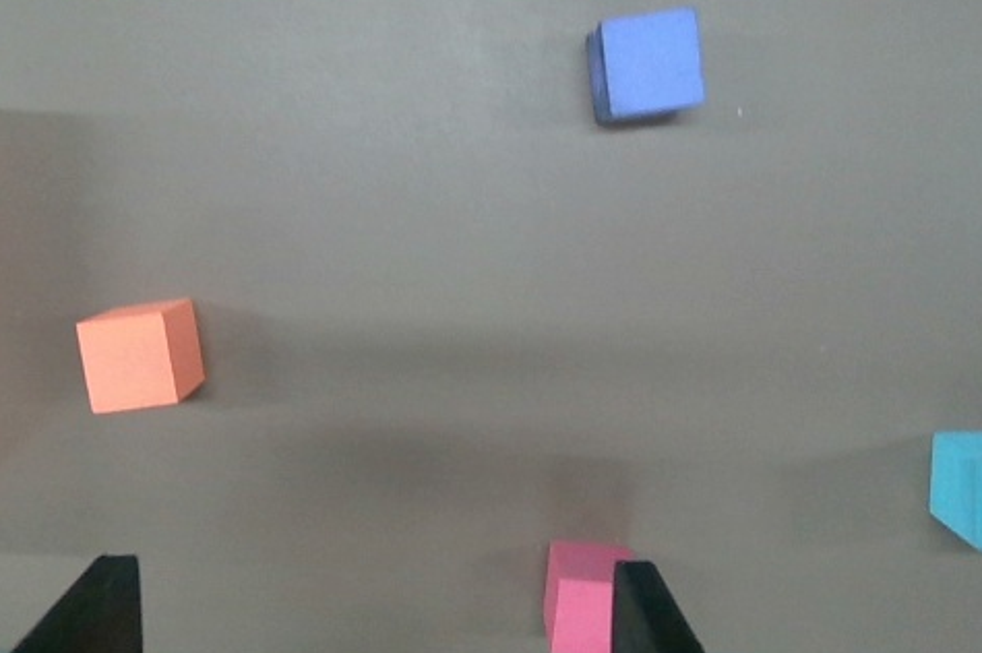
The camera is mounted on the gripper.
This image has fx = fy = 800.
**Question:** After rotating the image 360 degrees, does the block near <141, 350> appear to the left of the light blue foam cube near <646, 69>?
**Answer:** Yes

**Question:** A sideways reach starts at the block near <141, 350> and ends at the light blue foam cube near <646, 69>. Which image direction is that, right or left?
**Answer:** Right

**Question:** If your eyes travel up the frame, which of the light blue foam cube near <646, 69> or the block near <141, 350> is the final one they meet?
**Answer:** The light blue foam cube

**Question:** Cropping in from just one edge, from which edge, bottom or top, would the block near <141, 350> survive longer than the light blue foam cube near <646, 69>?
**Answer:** Top

